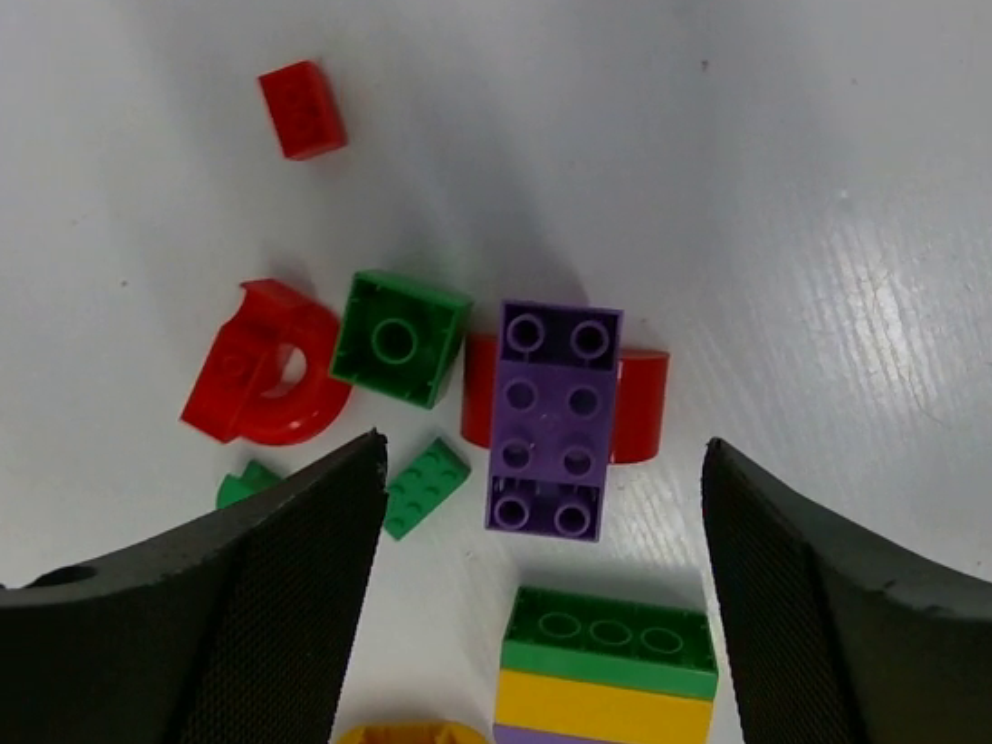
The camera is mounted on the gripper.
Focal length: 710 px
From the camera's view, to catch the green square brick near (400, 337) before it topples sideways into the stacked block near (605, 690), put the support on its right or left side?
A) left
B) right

B

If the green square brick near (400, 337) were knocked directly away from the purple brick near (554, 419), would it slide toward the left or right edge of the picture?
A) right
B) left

B

